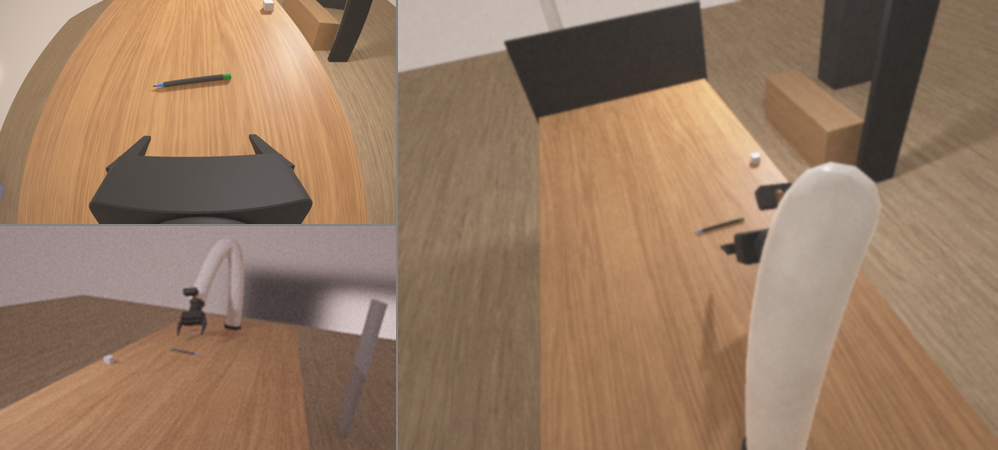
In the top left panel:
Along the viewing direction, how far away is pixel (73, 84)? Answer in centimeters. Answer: Depth: 33.1 cm.
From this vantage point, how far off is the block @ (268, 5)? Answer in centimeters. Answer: About 30.4 cm.
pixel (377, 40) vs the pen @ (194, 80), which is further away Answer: The more distant is pixel (377, 40).
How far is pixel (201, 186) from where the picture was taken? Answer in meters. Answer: 0.066 m from the camera.
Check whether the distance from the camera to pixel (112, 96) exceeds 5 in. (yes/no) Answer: yes
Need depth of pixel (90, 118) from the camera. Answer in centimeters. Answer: I'd estimate 25.9 cm.
